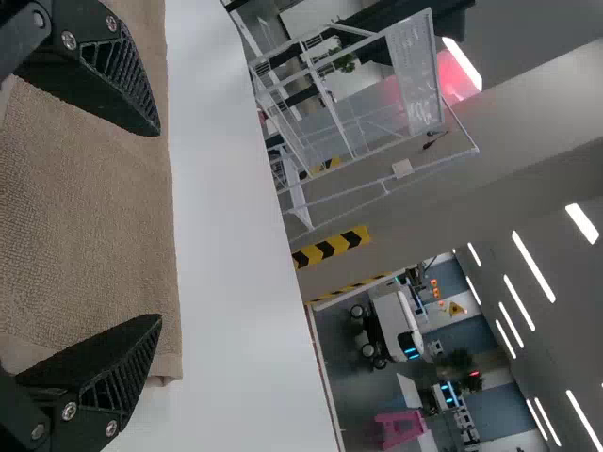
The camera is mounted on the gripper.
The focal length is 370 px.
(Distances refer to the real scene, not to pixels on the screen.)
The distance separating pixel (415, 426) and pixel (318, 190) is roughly two hundred seventy-six centimetres.
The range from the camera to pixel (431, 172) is two hundred twenty-nine centimetres.
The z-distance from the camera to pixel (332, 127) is two hundred sixty-three centimetres.
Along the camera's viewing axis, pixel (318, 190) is two hundred sixty-nine centimetres out.
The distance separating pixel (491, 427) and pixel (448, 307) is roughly two hundred eighty-five centimetres.
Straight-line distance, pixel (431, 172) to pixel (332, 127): seventy-eight centimetres.
